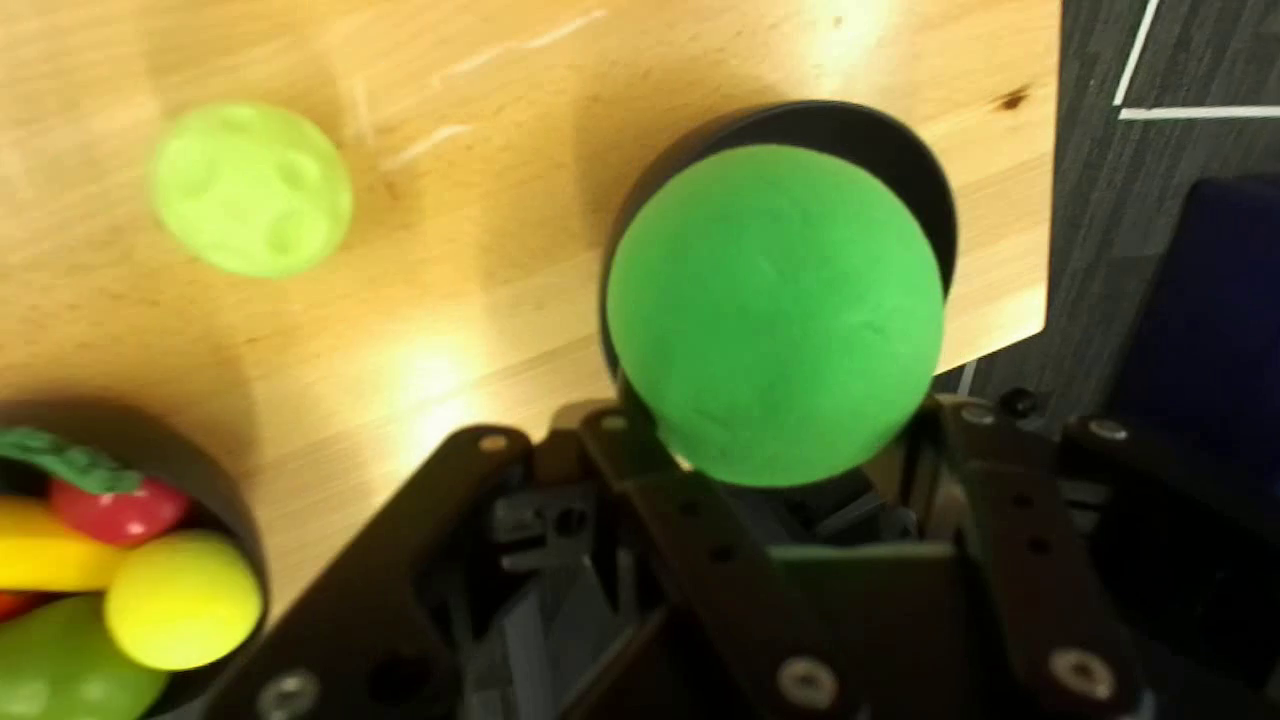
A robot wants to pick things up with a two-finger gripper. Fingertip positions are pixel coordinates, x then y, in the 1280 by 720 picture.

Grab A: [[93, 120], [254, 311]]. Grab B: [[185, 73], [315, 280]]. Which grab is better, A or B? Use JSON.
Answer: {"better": "B", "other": "slips"}

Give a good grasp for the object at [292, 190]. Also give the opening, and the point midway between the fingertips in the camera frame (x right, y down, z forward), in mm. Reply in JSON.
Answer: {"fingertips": [[128, 120], [372, 241]], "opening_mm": 87, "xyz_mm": [-142, -66, 272]}

